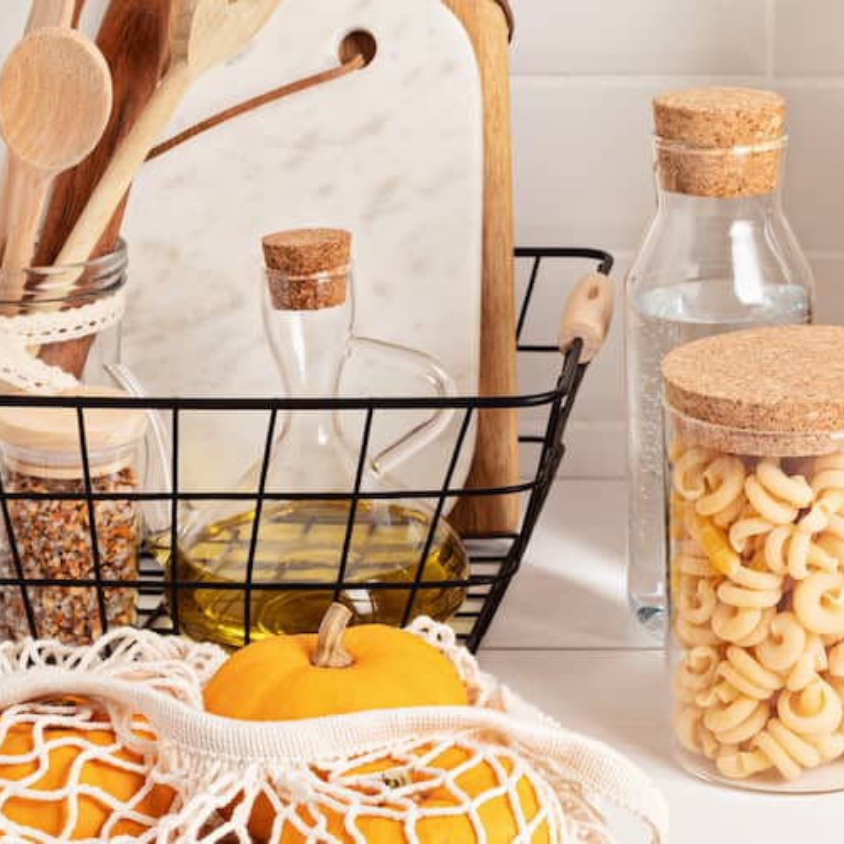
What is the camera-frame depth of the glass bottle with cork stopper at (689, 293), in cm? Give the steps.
Edge pixels: (665, 93), (661, 637)
Physical size parallel to the image plane ~ 21.9 cm
Apparent size = sqrt((665 - 661)**2 + (637 - 93)**2) = 544 px
Focal length ~ 3840 px
Distance from the camera = focal length * physical size / apparent size = 3840 * 21.9 / 544 = 154.6 cm
